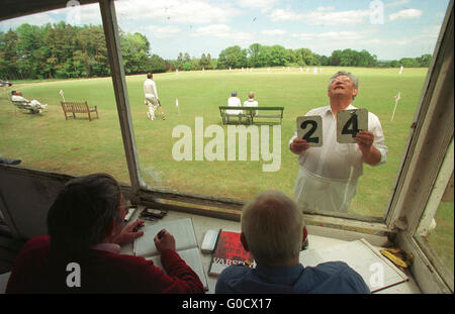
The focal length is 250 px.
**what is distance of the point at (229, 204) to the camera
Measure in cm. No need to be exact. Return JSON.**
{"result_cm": 111}

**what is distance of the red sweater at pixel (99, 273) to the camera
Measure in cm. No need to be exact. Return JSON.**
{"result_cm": 65}

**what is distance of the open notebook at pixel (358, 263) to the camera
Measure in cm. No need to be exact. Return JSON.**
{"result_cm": 85}

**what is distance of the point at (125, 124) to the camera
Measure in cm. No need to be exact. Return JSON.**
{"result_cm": 115}

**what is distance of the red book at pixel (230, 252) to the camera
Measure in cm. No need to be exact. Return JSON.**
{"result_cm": 91}

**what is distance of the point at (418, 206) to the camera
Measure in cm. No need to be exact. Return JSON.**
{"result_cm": 80}

